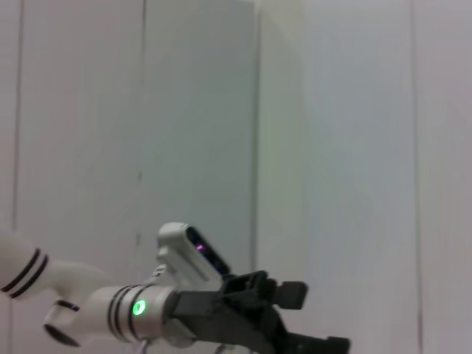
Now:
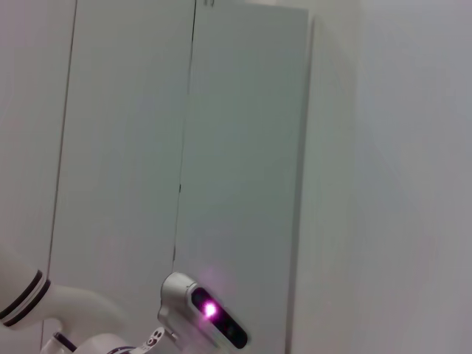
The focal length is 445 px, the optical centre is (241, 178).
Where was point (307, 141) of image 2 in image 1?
[256, 127]
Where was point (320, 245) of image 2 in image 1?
[272, 222]
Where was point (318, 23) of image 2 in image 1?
[263, 16]
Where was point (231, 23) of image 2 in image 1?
[179, 14]
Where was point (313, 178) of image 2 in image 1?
[263, 161]
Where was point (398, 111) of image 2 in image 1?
[337, 98]
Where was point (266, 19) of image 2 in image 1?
[214, 11]
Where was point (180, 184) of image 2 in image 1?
[136, 172]
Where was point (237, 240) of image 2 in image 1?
[194, 223]
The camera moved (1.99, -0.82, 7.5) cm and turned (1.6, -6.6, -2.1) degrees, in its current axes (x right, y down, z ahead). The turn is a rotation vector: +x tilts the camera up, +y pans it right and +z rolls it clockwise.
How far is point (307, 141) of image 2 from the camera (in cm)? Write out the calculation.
Match in image 1: (256, 127)
Lens distortion: small
With the camera's turn undone = (256, 127) rotated by (-1.6, 6.6, 2.1) degrees = (309, 141)
Parallax in x = 309 - 307 = 2 px, too small to triangulate
Estimated depth ≈ 124.2 cm
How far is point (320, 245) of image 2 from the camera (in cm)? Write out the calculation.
Match in image 1: (272, 222)
Lens distortion: small
With the camera's turn undone = (272, 222) rotated by (-1.6, 6.6, 2.1) degrees = (322, 237)
Parallax in y = 237 - 245 = -8 px, too small to triangulate
Estimated depth ≈ 107.6 cm
